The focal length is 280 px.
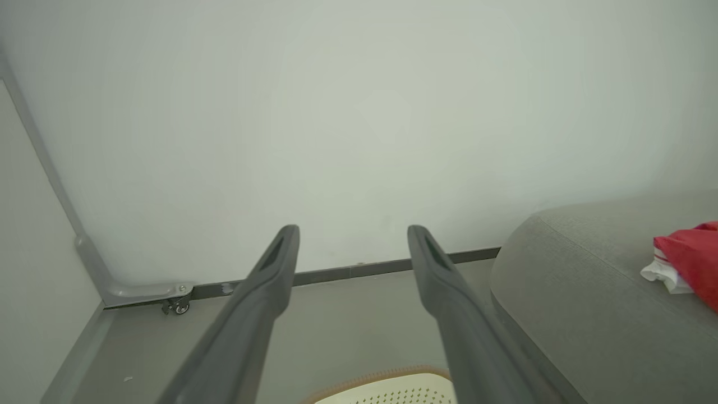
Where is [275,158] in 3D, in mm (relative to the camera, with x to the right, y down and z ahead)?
(-205, -91, 668)

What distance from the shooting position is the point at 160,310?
29.63 inches

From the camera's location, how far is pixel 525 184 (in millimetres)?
891

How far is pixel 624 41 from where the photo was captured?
0.716 metres

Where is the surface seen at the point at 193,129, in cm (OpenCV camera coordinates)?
(-37.0, -14.7, 59.9)

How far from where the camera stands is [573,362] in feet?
1.580

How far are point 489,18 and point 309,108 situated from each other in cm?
47.0

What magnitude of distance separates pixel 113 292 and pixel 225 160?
1.476ft

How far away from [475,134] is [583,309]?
0.479 metres

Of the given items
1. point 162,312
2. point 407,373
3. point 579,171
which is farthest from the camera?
point 579,171

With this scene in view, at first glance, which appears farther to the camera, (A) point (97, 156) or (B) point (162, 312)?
(B) point (162, 312)

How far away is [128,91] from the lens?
0.538m

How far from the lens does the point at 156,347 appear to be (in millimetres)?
654

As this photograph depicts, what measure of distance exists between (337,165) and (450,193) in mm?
365

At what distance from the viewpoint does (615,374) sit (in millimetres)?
410

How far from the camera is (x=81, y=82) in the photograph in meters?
0.511

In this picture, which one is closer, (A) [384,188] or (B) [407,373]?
(B) [407,373]

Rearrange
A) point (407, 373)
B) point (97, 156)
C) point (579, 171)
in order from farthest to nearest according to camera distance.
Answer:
point (579, 171)
point (97, 156)
point (407, 373)

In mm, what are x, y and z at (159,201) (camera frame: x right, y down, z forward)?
(-484, 14, 648)

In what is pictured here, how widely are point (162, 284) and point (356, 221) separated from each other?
561mm

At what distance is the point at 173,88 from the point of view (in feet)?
1.823

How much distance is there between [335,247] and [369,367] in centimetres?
33.0

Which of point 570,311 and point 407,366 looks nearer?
point 570,311
